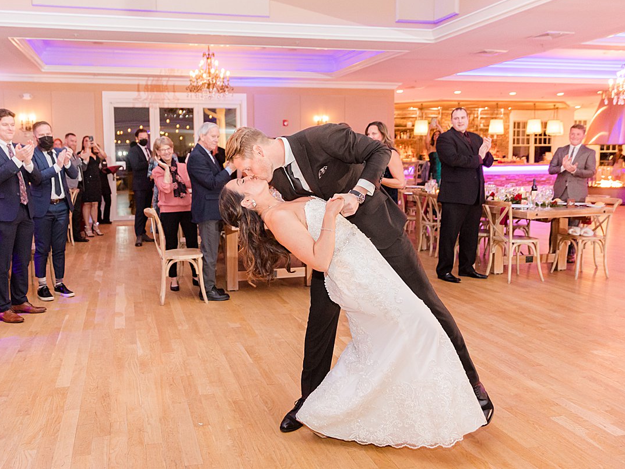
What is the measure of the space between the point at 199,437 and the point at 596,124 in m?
14.3

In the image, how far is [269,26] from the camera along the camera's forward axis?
7156 millimetres

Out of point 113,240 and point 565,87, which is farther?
point 565,87

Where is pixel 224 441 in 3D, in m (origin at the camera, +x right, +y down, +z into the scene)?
(-0.45, 1.05, 2.88)

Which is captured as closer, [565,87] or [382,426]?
[382,426]

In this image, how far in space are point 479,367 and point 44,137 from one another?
4.19m

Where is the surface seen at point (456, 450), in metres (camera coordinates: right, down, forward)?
(0.69, 1.04, 2.84)

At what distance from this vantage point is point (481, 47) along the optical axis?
8.51 metres

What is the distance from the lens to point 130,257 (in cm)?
771

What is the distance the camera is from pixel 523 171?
52.9 feet

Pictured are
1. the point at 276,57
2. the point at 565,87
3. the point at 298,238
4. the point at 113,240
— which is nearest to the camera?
the point at 298,238

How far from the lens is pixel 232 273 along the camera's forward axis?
5.94 m

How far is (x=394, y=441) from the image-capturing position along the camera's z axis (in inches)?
107

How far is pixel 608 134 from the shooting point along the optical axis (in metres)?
14.1

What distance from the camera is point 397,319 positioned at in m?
2.64

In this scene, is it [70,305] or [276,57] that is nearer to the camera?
[70,305]

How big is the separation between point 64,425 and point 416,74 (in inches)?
396

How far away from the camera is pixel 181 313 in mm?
5108

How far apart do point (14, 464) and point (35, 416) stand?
508 mm

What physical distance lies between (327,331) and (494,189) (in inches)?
198

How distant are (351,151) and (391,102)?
11.0 metres

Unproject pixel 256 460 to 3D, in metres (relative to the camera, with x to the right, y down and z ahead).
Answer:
(-0.27, 1.07, 2.71)

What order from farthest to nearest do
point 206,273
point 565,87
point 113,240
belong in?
point 565,87, point 113,240, point 206,273
